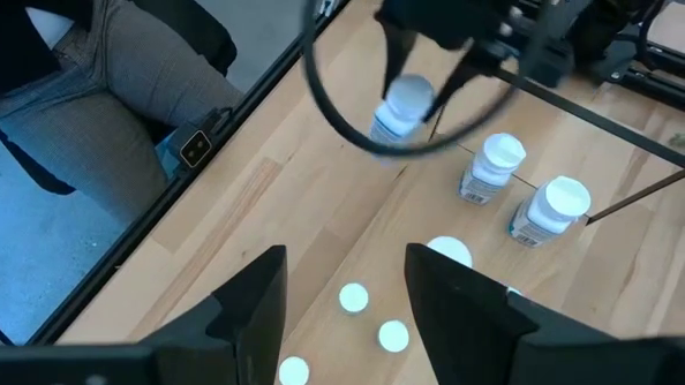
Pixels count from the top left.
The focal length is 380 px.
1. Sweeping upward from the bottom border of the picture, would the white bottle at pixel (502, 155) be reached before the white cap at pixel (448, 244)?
No
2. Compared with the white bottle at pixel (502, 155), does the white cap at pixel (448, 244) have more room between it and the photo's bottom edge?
No
